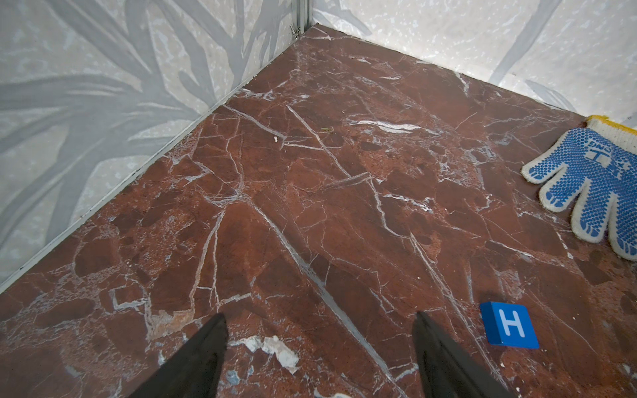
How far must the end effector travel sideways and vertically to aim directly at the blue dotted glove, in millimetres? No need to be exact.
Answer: right by 350 mm / up by 4 mm
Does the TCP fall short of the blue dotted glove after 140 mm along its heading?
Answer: yes
